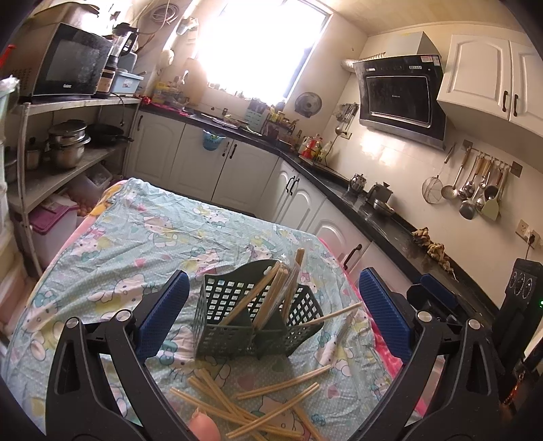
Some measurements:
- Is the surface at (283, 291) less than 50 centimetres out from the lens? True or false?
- true
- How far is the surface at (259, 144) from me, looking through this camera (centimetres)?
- About 162.7 centimetres from the camera.
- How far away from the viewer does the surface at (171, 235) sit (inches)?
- Close to 18.4 inches.
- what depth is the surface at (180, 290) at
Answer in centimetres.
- About 9.8 centimetres from the camera.
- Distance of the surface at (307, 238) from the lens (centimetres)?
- 78.0 centimetres from the camera.
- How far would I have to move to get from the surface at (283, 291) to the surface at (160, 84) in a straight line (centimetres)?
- Just about 215.9 centimetres.
